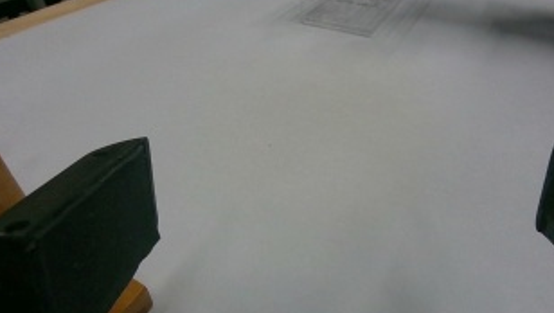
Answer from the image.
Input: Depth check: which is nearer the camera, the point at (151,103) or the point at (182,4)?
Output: The point at (151,103)
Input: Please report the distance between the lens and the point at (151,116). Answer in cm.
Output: 28.9 centimeters
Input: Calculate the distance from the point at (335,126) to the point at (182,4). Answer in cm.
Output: 29.2 centimeters
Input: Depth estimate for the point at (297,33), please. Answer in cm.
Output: 39.3 centimeters
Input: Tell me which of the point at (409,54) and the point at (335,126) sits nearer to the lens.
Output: The point at (335,126)
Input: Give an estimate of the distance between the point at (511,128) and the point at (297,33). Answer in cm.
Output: 22.2 centimeters
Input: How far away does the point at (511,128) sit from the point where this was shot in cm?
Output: 26.2 centimeters
